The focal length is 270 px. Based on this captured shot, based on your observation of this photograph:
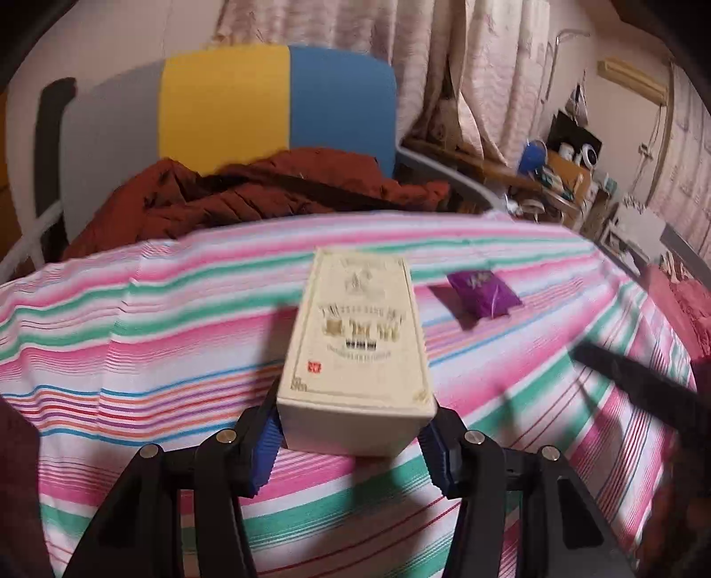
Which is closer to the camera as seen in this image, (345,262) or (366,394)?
(366,394)

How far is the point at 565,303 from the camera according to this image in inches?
9.63

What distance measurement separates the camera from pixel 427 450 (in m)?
0.087

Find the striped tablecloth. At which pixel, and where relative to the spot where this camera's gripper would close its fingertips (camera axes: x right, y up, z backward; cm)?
[156,334], offset (-12.7, 1.9, -1.7)

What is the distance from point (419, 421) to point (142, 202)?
0.437 m

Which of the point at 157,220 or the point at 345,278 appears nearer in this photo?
the point at 345,278

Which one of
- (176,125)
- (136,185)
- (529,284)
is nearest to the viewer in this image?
(529,284)

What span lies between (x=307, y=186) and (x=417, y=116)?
0.902 metres

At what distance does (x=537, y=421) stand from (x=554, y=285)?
0.216 metres

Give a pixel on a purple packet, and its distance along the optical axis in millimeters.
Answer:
[482,294], 186 millimeters

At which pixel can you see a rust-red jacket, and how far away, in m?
[249,196], 0.342 m

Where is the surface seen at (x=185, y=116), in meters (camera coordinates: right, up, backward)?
(-0.432, 0.515, -0.491)

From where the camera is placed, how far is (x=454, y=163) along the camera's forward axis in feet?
2.733

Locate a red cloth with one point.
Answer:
(685, 307)

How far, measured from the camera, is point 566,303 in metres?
0.243

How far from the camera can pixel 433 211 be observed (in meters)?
0.461

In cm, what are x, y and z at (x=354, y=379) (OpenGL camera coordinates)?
(0.2, -2.3, -8.9)

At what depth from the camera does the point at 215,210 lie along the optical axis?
12.27 inches

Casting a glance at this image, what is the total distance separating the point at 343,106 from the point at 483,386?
0.842 metres

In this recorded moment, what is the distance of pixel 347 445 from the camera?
102 mm

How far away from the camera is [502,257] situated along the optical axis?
29.0cm
